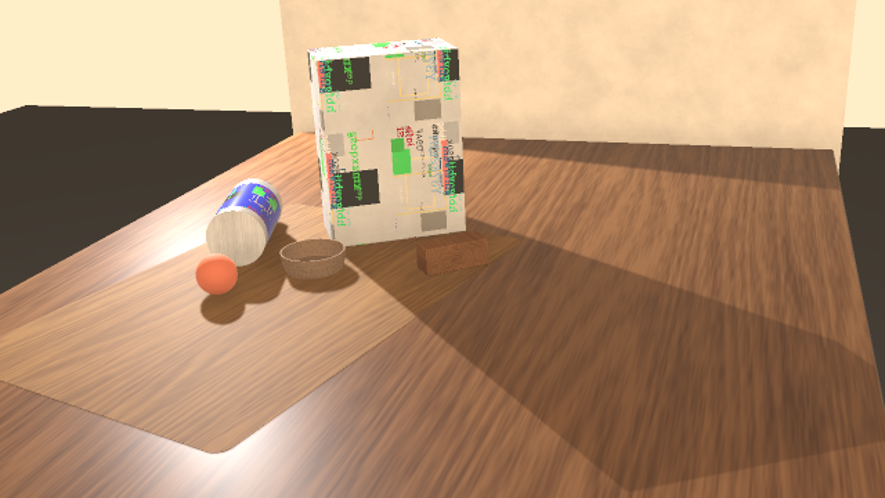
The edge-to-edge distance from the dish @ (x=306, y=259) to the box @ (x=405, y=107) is 1.0 inches.
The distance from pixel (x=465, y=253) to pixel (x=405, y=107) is 7.3 inches.
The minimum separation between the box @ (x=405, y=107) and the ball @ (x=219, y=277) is 5.5 inches.
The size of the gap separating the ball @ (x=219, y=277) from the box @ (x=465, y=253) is 7.6 inches.
